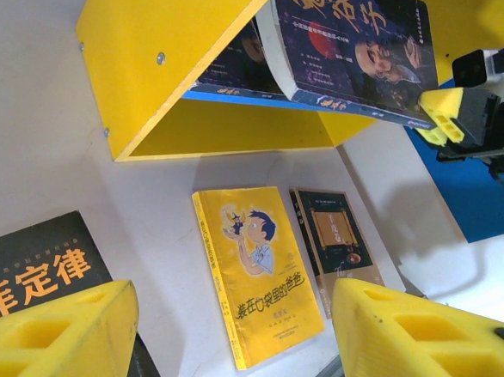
Question: If each half of the frame held a separate inventory, which half's inventory, right or left, would be missing the dark book at [347, 46]?
Answer: Left.

Question: To swap the places of the dark book at [347, 46] and the yellow book at [269, 307], which way in the image must the dark book at [347, 46] move, right or left?
Answer: Left.

Question: Trimming the picture strip by strip from its bottom, does the dark book at [347, 46] survive longer than the yellow book at [269, 307]?
Answer: Yes.

Question: If the wrist camera were remounted upside down, on which side of the gripper would the yellow book at [269, 307] show up in its photos, right or left?
Answer: Left.

